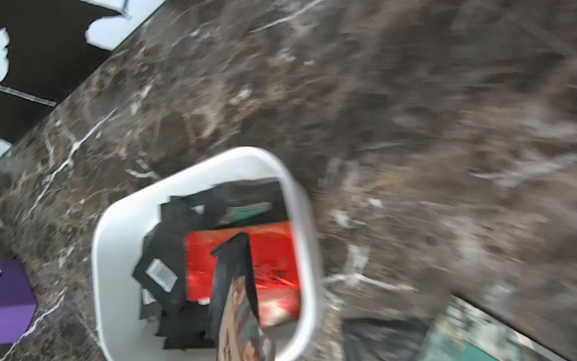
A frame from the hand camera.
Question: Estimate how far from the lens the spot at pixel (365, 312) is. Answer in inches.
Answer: It's about 10.7 in away.

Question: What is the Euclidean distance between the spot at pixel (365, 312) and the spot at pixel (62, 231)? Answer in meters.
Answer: Best guess: 0.458 m.

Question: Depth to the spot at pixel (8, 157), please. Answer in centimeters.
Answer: 57.7 cm, roughly.

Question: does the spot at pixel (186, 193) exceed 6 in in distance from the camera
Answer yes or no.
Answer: Yes

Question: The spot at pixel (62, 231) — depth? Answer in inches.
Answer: Maybe 18.6 in.

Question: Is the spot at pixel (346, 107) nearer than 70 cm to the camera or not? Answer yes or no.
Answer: Yes

